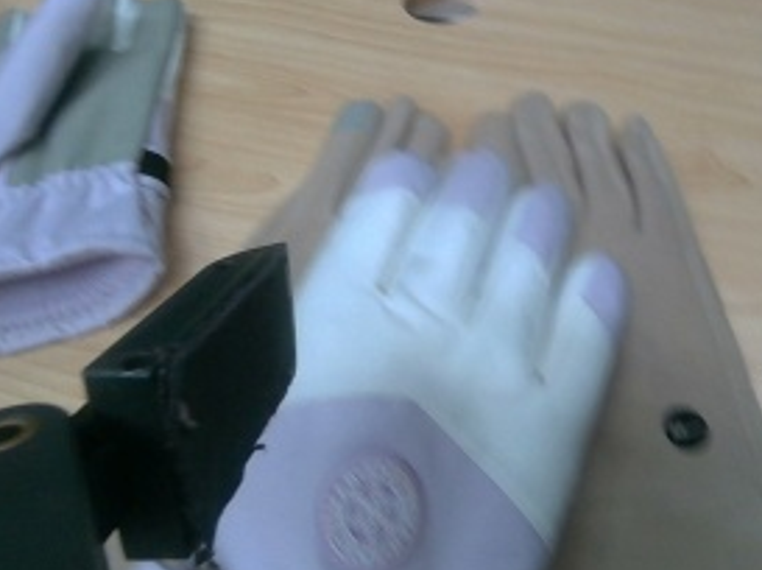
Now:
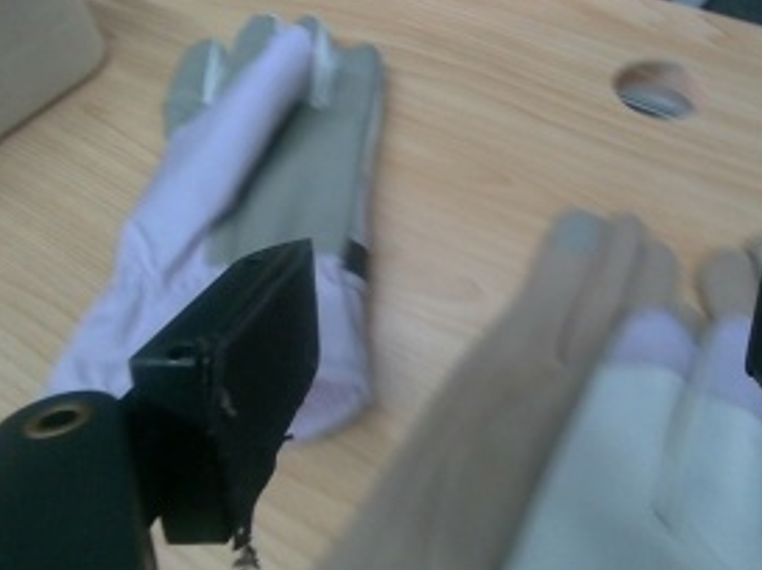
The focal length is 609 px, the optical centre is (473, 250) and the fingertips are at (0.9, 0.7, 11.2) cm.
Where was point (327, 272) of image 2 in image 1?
[120, 174]
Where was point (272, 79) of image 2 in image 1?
[57, 24]
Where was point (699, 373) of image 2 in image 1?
[430, 189]
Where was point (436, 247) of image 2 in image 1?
[237, 153]
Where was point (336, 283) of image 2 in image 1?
[129, 183]
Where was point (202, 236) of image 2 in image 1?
[1, 163]
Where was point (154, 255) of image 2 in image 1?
out of view
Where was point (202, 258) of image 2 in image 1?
[2, 181]
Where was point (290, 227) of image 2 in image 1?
[87, 147]
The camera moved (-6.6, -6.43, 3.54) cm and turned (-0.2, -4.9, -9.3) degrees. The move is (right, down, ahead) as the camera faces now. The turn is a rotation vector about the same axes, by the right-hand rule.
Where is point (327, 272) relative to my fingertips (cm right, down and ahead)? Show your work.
In image 1: (120, 174)
Lens distortion: small
Corrected for the turn = (120, 174) rotated by (0.2, 4.9, 9.3) degrees = (202, 126)
Shift in y = 126 - 272 = -146 px
Pixels from centre = 126 - 250 = -124 px
Depth = (focal length * move down - pixels from centre * move ahead) / shift = (609 * (-6.43) - (-124) * 3.54) / (-146) = (-3915.87 - (-438.96)) / (-146) = -3476.91 / (-146) = 23.8 cm
Right of the camera = (x - centre x) * depth / focal length = (327 - 473) * 23.8 / 609 = -5.7 cm
Down from the camera = (y - centre y) * depth / focal length = (272 - 250) * 23.8 / 609 = 0.9 cm
Offset = (right, down, depth) - fingertips = (-5.7, 0.9, 23.8) - (0.9, 0.7, 11.2) = (-6.6, 0.2, 12.6) cm
Would closing now pinch that exact spot? no
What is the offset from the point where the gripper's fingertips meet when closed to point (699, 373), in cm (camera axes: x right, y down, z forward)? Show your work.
In image 1: (430, 189)
Lens distortion: small
Corrected for the turn = (430, 189) rotated by (0.2, 4.9, 9.3) degrees = (492, 185)
Shift in x = 492 - 699 = -207 px
Pixels from centre = 492 - 473 = 19 px
Depth = (focal length * move right - pixels from centre * move ahead) / shift = (609 * (-6.6) - 19 * 3.54) / (-207) = (-4019.4 - 67.26) / (-207) = -4086.66 / (-207) = 19.7 cm
Right of the camera = (x - centre x) * depth / focal length = (699 - 473) * 19.7 / 609 = 7.3 cm
Down from the camera = (y - centre y) * depth / focal length = (373 - 250) * 19.7 / 609 = 4.0 cm
Offset = (right, down, depth) - fingertips = (7.3, 4.0, 19.7) - (0.9, 0.7, 11.2) = (6.4, 3.3, 8.5) cm
Would closing now pinch that exact spot? no
